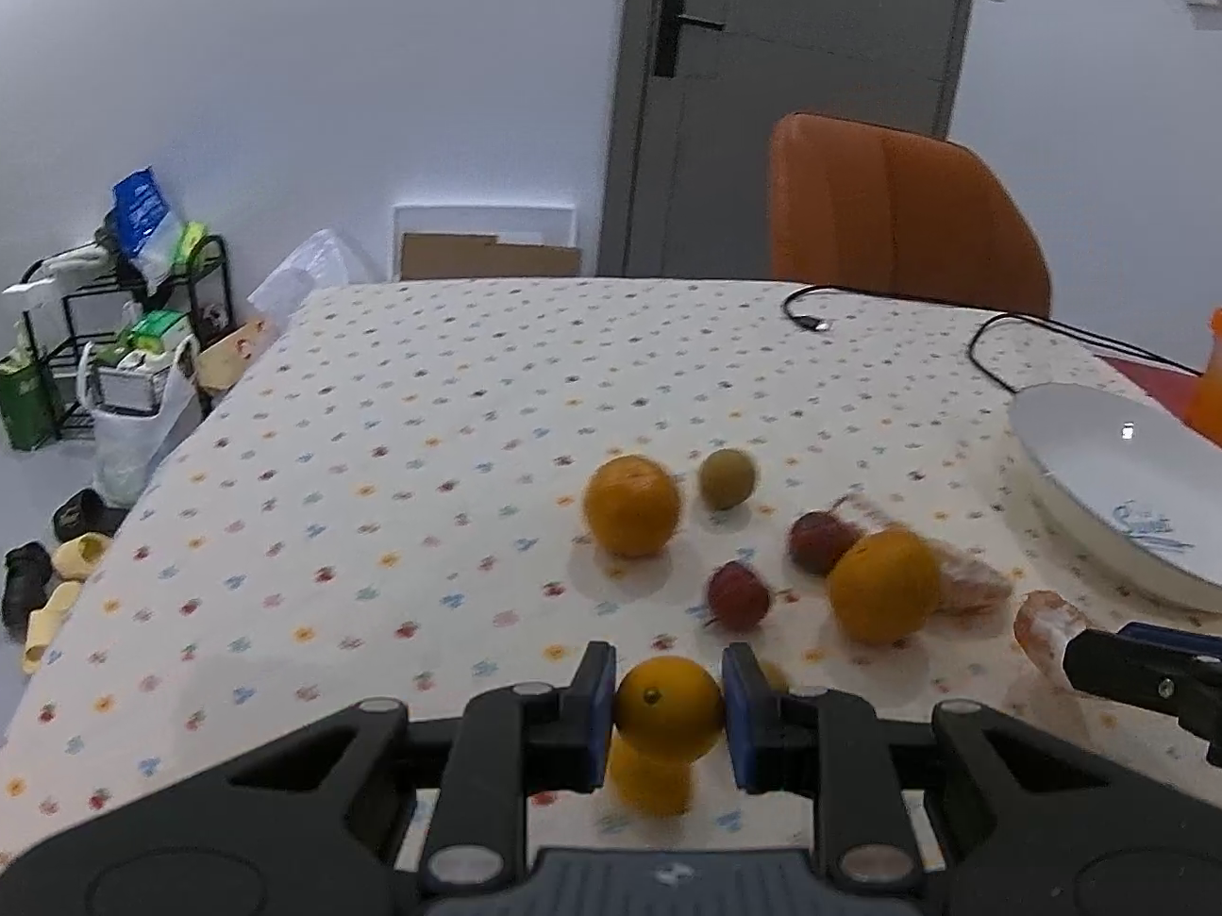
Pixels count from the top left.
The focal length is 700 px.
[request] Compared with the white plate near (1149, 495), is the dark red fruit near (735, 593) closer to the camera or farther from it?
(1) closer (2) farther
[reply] 1
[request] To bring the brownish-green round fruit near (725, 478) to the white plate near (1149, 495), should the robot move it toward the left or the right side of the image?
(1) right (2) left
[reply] 1
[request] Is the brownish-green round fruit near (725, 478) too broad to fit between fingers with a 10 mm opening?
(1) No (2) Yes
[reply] 2
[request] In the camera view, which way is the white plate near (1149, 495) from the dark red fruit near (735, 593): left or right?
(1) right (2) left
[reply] 1
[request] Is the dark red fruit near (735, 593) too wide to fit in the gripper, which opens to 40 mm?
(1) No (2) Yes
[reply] 1
